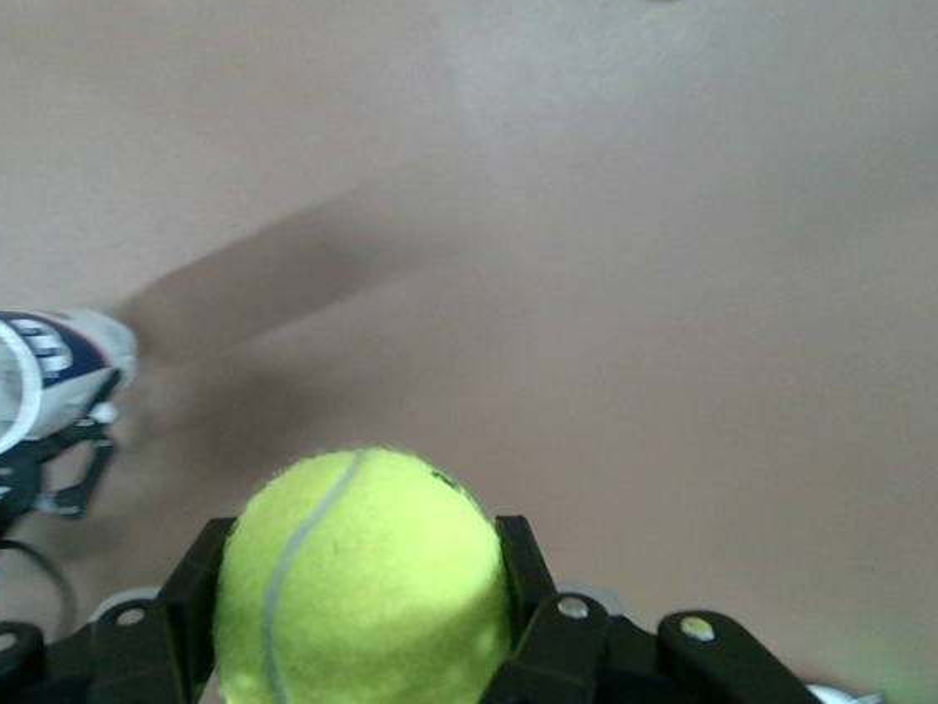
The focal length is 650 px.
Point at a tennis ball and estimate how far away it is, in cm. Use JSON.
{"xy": [363, 594], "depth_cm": 11.7}
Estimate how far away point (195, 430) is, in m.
0.571
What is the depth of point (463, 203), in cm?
51.2
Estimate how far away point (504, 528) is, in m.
0.144
